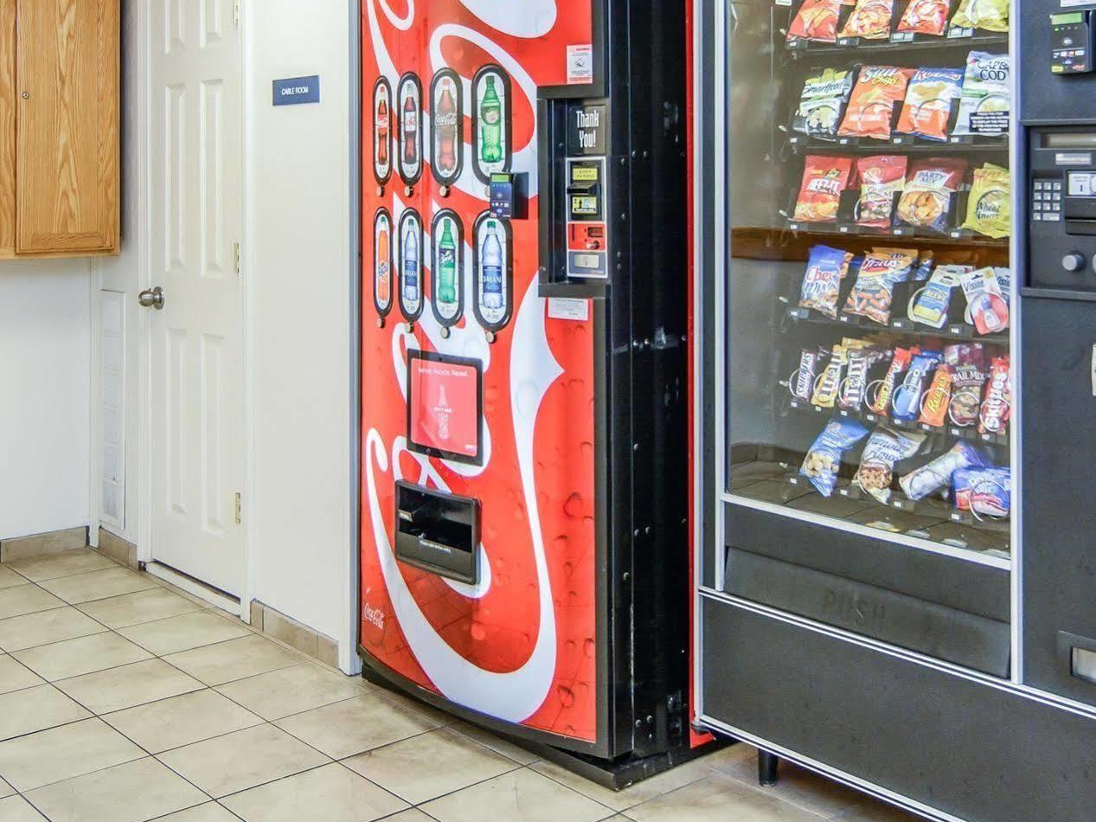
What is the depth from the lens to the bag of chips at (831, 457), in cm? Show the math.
Edges: (852, 418), (812, 486)
Actual span parallel to the image plane ≈ 17.4 cm
Apparent span = √((852 - 812)² + (486 - 418)²) = 79 px
Focal length ≈ 1350 px
Depth = focal length × actual span / apparent span = 1350 × 17.4 / 79 = 297.3 cm
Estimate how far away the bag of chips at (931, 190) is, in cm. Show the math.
Edges: (941, 157), (917, 229)
Actual span parallel to the image plane ≈ 15.3 cm
Apparent span = √((941 - 917)² + (229 - 157)²) = 76 px
Depth = focal length × actual span / apparent span = 1350 × 15.3 / 76 = 271.8 cm
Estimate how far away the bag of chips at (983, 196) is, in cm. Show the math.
Edges: (986, 162), (986, 237)
Actual span parallel to the image plane ≈ 14.4 cm
Apparent span = 237 - 162 = 75 px
Depth = focal length × actual span / apparent span = 1350 × 14.4 / 75 = 259.2 cm
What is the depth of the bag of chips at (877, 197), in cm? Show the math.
Edges: (881, 155), (881, 229)
Actual span parallel to the image plane ≈ 15.6 cm
Apparent span = 229 - 155 = 74 px
Depth = focal length × actual span / apparent span = 1350 × 15.6 / 74 = 284.6 cm
